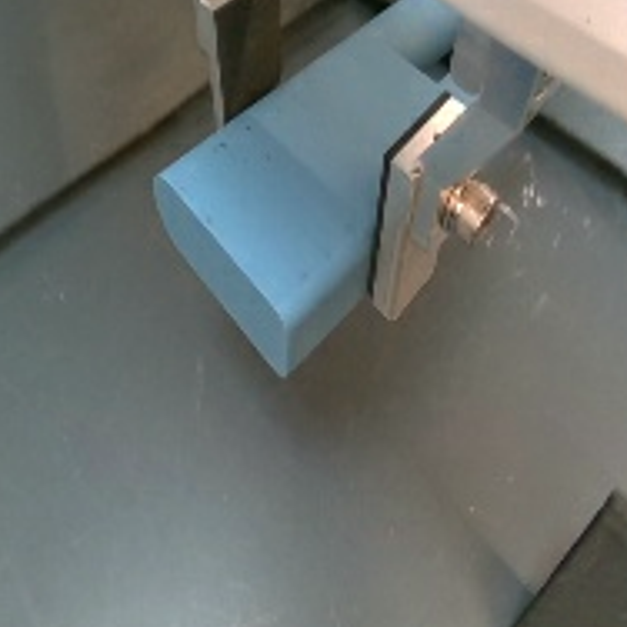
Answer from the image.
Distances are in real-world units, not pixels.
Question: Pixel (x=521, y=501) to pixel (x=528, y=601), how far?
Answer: roughly 2.4 centimeters

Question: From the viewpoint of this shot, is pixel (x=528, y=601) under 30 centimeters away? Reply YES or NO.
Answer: YES

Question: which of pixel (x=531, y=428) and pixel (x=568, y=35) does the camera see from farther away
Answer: pixel (x=531, y=428)

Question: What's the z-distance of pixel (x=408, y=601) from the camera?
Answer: roughly 16.0 centimeters

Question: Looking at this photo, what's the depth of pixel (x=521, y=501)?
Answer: roughly 17.5 centimeters

